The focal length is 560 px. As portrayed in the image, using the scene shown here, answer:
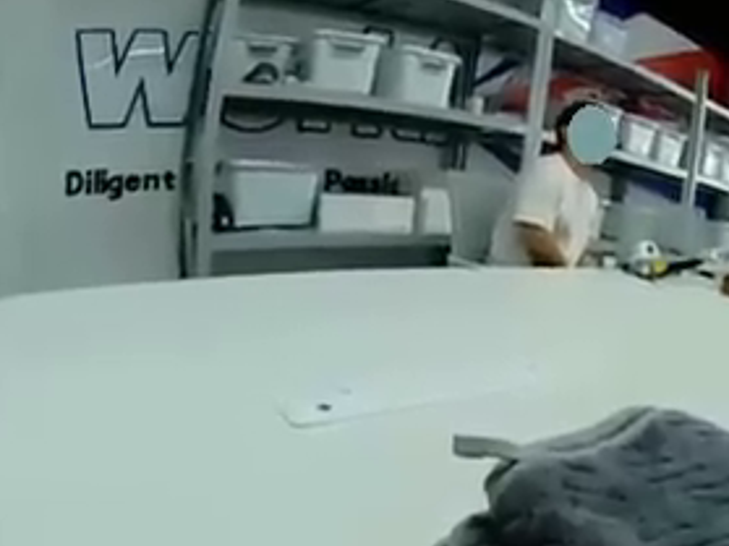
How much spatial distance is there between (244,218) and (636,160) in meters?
2.380

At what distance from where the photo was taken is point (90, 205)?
2.330 metres

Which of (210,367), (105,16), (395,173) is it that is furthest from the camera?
(395,173)

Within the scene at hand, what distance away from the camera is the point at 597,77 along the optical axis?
3.393 meters

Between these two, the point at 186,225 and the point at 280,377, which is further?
the point at 186,225

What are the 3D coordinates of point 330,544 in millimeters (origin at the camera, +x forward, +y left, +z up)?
(250, 22, -131)

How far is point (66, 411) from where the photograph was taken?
393 mm

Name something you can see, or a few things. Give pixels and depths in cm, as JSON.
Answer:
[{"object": "white table", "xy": [66, 445], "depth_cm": 34.0}]

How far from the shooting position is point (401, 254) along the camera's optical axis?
292.8 centimetres

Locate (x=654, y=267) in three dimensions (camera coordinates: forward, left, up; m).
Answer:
(1.260, -0.721, 0.029)

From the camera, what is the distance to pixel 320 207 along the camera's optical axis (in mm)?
2412

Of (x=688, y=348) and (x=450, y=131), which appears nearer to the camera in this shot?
(x=688, y=348)

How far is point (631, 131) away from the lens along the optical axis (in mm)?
3075

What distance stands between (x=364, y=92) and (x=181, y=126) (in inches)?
36.02

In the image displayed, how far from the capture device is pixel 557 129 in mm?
2042

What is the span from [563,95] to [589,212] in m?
1.817

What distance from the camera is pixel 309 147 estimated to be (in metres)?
2.795

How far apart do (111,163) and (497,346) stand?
7.503 ft
